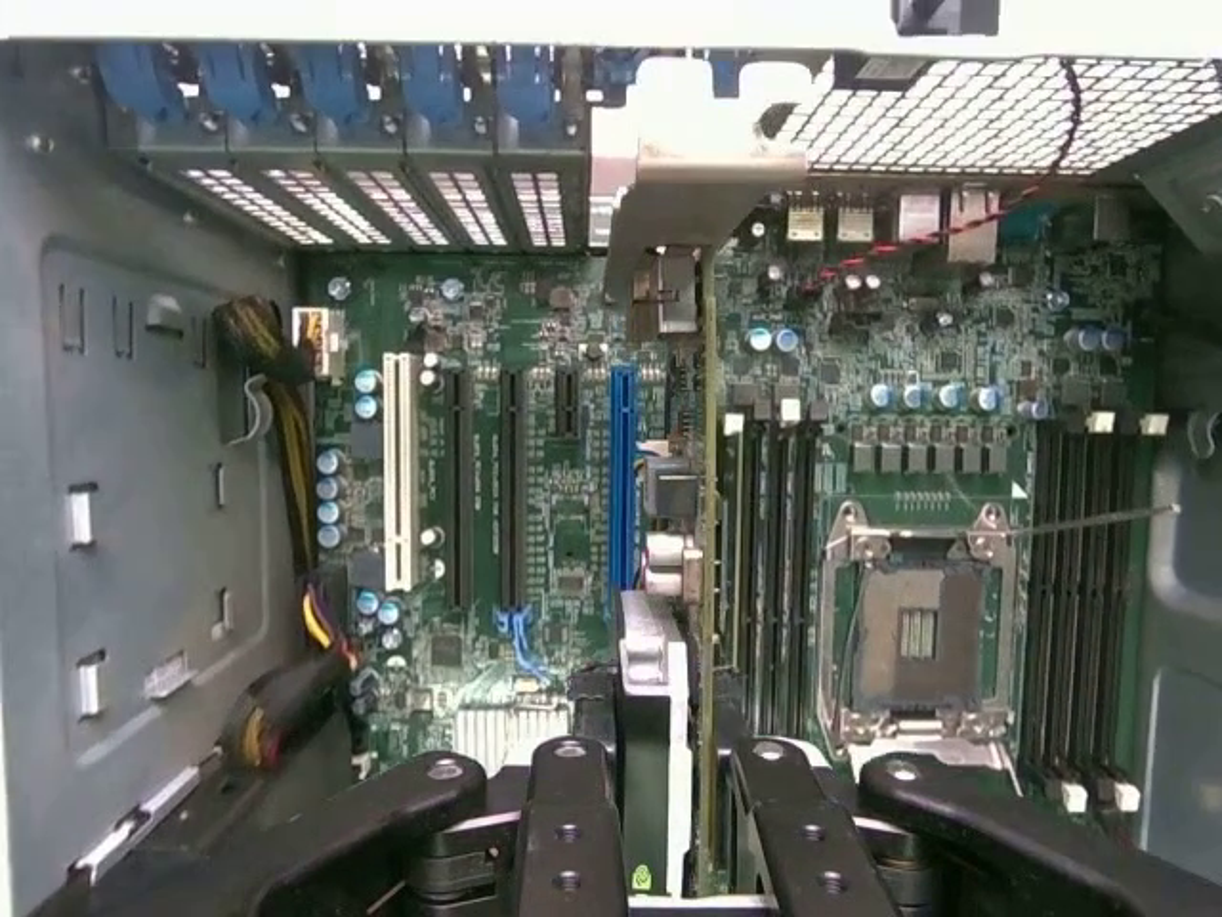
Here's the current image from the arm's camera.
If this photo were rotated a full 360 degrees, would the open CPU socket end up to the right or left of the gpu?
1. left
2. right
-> 2
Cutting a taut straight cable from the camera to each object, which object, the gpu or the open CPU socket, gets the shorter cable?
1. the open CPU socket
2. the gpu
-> 2
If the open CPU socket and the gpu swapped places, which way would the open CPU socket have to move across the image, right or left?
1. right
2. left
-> 2
